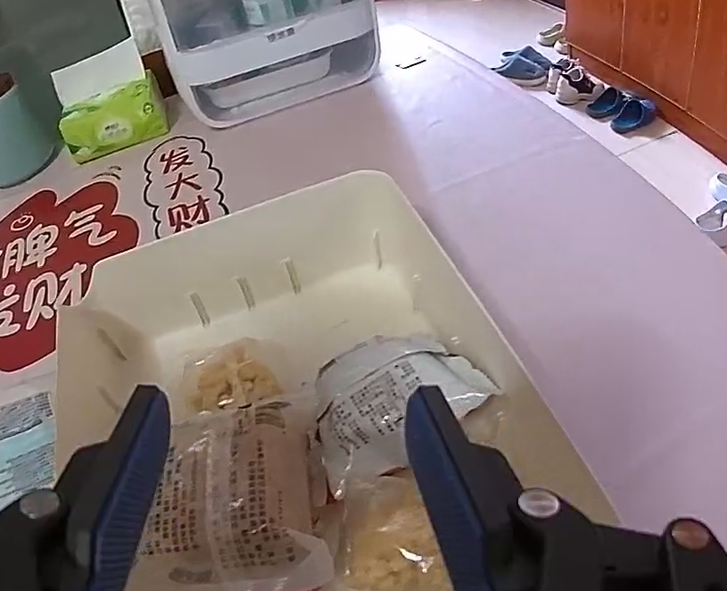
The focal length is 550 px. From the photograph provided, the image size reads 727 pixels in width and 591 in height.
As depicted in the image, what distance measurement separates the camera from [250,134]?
0.609m

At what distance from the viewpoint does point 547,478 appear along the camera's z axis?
0.254 metres

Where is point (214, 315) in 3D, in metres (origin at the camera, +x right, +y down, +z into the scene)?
(-0.114, 0.016, 0.410)

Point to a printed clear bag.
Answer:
[232,498]

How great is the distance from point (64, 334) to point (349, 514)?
0.208 m

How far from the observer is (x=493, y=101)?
590 millimetres

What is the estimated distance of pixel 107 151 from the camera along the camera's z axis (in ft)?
2.037

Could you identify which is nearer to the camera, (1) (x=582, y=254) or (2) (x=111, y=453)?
(2) (x=111, y=453)

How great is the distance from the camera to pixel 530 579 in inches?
2.86

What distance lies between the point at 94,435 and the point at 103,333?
99 millimetres

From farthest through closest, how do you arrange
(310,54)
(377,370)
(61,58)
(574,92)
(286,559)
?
1. (574,92)
2. (61,58)
3. (310,54)
4. (377,370)
5. (286,559)

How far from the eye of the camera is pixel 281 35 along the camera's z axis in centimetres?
54.8

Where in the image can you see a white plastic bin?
(125, 302)

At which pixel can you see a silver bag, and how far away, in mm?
(391, 400), 293 mm

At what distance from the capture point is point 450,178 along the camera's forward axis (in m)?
0.505

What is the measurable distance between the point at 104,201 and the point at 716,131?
6.158 ft

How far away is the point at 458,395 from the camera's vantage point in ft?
0.930

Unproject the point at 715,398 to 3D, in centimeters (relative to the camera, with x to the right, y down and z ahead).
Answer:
(24.6, 7.4, 31.6)

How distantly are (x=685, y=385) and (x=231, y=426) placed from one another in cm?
29.7
